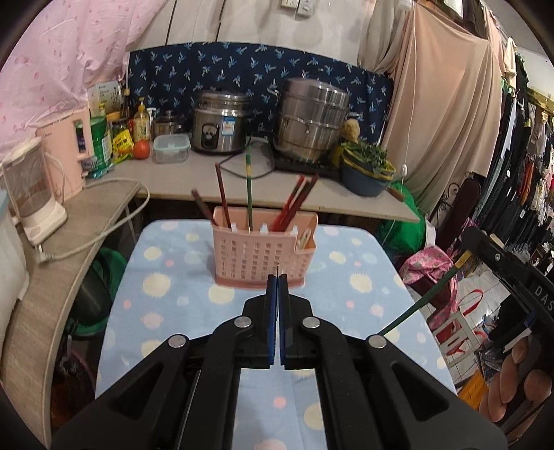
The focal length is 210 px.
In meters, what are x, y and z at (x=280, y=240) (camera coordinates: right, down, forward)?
(0.004, 0.026, 0.344)

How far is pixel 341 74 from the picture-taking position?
2.870 ft

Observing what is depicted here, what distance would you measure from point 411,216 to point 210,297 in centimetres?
80.8

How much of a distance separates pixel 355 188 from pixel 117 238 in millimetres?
905

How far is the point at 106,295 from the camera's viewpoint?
47.9cm

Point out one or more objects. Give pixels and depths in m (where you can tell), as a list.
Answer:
- counter [312,194]
- rice cooker [220,121]: 0.720 m
- white kettle [33,194]
- blue dotted tablecloth [166,277]: 0.388 m
- pink slotted utensil basket [264,251]: 0.354 m
- clear box [171,148]

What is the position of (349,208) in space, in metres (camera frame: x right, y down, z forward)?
(0.243, -0.053, 0.693)

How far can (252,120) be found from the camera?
1.03 meters

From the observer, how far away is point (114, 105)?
696mm

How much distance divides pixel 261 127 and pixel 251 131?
54 mm

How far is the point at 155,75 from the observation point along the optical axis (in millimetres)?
756

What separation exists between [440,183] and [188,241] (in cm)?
139.9

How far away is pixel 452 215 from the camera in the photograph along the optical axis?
1035 millimetres

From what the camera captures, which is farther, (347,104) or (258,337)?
(347,104)

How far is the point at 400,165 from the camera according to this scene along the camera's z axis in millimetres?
1034

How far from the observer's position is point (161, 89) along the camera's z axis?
820mm

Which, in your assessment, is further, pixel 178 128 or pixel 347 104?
pixel 178 128

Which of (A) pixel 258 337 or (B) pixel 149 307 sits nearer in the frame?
(A) pixel 258 337
